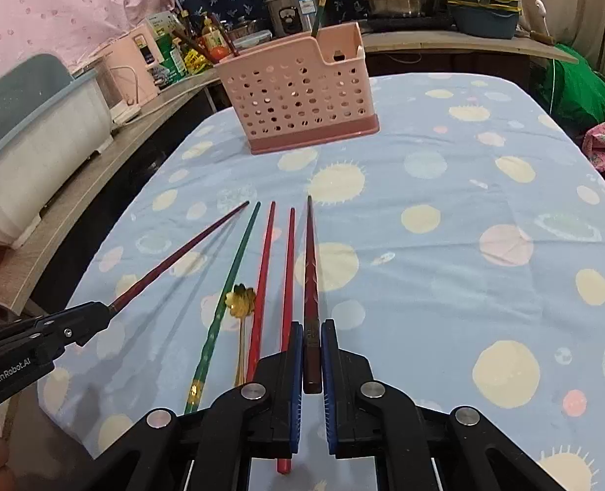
The spot at pixel [423, 405] and the spot at pixel [417, 69] differ in depth, and the closer of them is the spot at pixel [423, 405].
The spot at pixel [426, 282] and the spot at pixel [282, 392] differ in depth, and the closer of them is the spot at pixel [282, 392].
The spot at pixel [303, 213] and the spot at pixel [250, 293] differ in depth, and the closer of them is the spot at pixel [250, 293].
Looking through the camera, the spot at pixel [294, 246] is about 11 inches away.
The distance of the spot at pixel [250, 293] from the spot at pixel [426, 282] is about 5 inches.
The distance of the spot at pixel [417, 69] from the spot at pixel [282, 392] is about 37 inches.
